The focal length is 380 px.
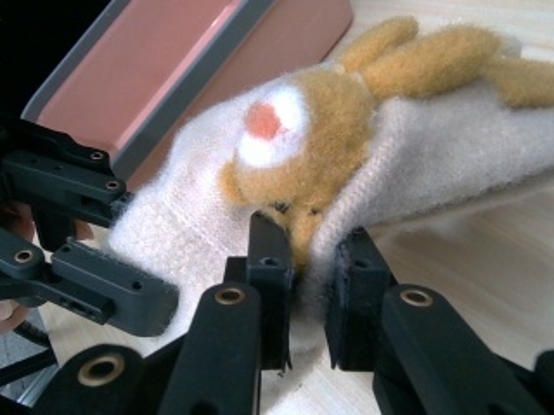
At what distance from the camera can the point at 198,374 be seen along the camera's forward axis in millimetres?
48

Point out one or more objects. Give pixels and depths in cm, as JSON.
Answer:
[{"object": "glove", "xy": [449, 137], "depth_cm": 9.3}]

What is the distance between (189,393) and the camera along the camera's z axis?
0.045 m

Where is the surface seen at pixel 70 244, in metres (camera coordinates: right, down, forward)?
(-0.067, 0.012, 0.119)

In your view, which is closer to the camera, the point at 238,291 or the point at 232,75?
the point at 238,291

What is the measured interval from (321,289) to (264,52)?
20.9cm

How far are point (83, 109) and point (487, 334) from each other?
37.8 cm

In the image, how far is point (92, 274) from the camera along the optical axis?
0.373ft

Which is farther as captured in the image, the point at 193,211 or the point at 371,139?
the point at 193,211

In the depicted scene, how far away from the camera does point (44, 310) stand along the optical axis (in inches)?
13.67

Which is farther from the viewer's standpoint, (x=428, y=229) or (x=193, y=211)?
(x=428, y=229)

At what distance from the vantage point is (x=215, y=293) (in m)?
0.066

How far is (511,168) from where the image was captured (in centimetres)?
9.2

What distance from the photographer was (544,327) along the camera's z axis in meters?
0.165

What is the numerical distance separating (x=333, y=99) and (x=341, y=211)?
0.086ft

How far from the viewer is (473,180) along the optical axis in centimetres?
9.3

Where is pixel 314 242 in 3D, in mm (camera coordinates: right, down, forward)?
(9, 8, 88)
